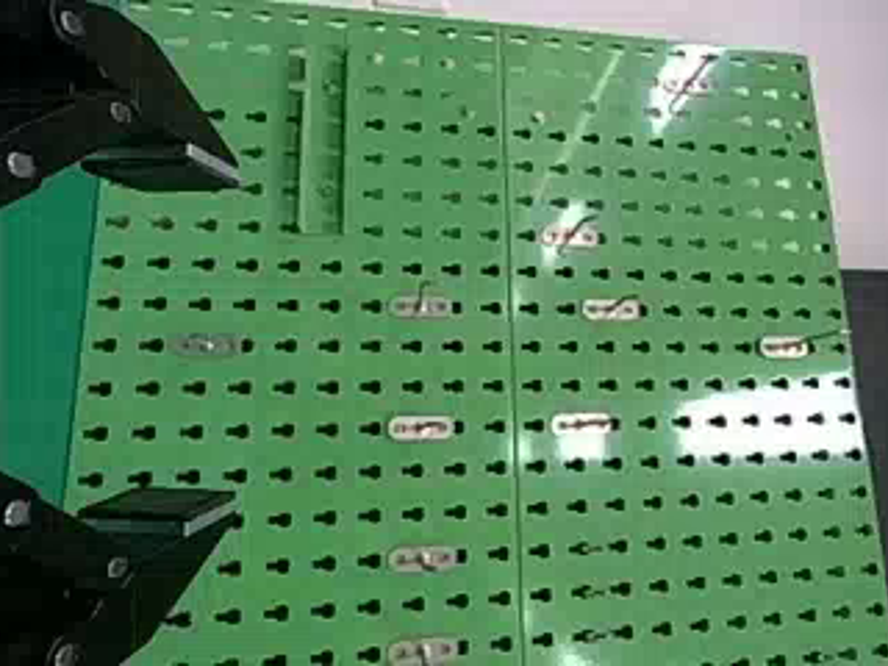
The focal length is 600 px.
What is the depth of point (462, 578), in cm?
77.7
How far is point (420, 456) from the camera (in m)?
0.797
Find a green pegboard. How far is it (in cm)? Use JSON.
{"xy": [636, 489], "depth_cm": 84.0}
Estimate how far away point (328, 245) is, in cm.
83.5
